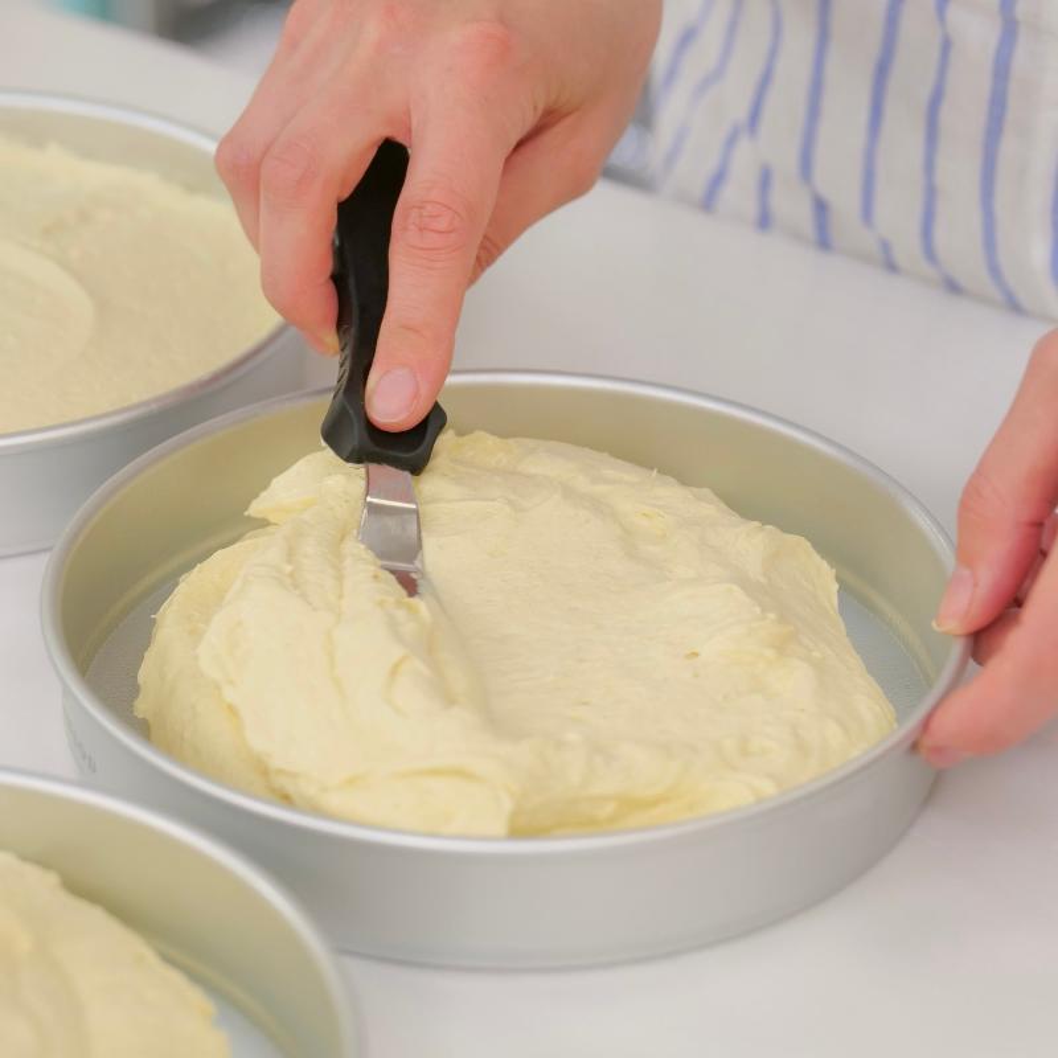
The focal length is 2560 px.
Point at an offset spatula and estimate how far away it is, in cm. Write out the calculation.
Location: (353, 366)
Opposite edges: (385, 140), (409, 593)
Size in the image = √((409 − 385)² + (593 − 140)²) = 454 px
Real size ≈ 12.9 cm
Depth = focal length × real size ÷ size in the image = 2560 × 12.9 ÷ 454 = 72.7 cm
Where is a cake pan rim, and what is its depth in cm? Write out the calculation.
Location: (445, 840)
Opposite edges: (48, 642), (967, 648)
Size in the image = √((967 − 48)² + (648 − 642)²) = 919 px
Real size ≈ 22.7 cm
Depth = focal length × real size ÷ size in the image = 2560 × 22.7 ÷ 919 = 63.2 cm
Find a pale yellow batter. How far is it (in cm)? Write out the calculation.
Location: (517, 650)
Opposite edges: (152, 650), (856, 655)
Size in the image = √((856 − 152)² + (655 − 650)²) = 704 px
Real size ≈ 18.3 cm
Depth = focal length × real size ÷ size in the image = 2560 × 18.3 ÷ 704 = 66.5 cm
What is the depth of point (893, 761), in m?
0.635
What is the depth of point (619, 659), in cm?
67.4
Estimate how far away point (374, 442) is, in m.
0.721
